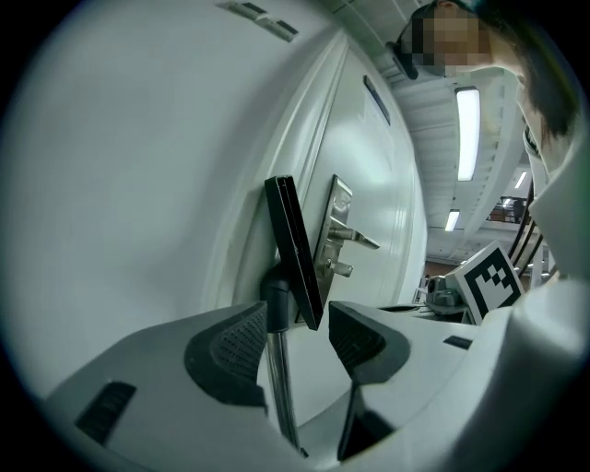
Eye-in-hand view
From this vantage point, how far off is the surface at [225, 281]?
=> About 0.144 m from the camera.
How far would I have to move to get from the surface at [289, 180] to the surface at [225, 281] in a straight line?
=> Roughly 0.143 m.
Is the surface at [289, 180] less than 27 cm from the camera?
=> Yes.
